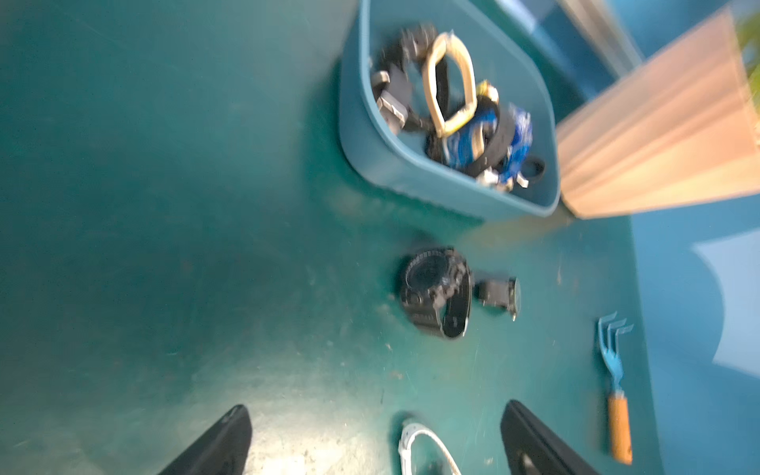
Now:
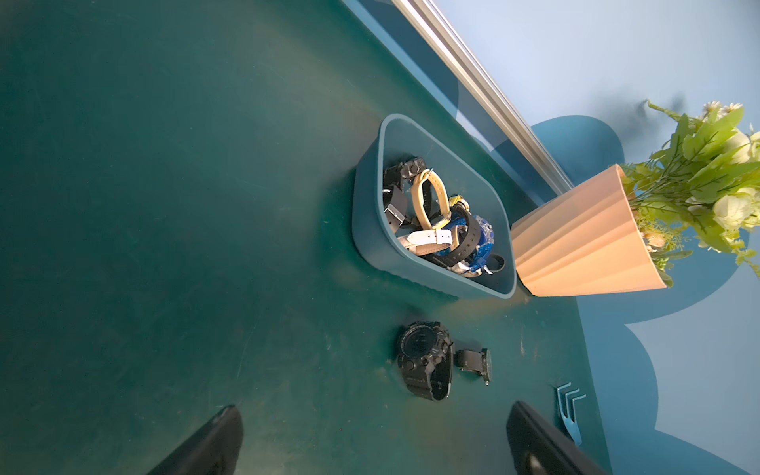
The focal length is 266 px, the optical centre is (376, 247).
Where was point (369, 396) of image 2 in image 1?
[368, 335]
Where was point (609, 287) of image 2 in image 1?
[687, 197]
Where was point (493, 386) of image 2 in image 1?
[521, 320]
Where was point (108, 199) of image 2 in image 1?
out of view
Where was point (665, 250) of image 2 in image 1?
out of view
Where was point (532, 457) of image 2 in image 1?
on the gripper
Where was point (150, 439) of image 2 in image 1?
[84, 394]
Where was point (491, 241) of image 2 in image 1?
[528, 140]
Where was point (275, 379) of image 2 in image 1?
[243, 320]
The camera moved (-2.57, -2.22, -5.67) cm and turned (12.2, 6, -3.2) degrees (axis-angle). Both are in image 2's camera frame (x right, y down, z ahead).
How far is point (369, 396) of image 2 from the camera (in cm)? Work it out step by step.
In image 1: (368, 335)
Lens distortion: small, but non-square pixels can throw off triangulation
Depth by eye ≈ 24.5 cm
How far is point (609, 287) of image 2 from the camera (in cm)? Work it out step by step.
In image 1: (687, 197)
Lens distortion: small
With the camera's turn undone = (687, 197) rotated by (-12.2, -6, 3.2) degrees = (626, 271)
Shift in x = 626 − 609 = 17 px
Pixels from centre = 626 − 376 = 250 px
Depth = (focal length × move right − pixels from centre × move ahead) ÷ shift = (266 × (-2.57) − 250 × (-5.67)) ÷ 17 = (-683.62 − (-1417.5)) ÷ 17 = 733.88 ÷ 17 = 43.2 cm
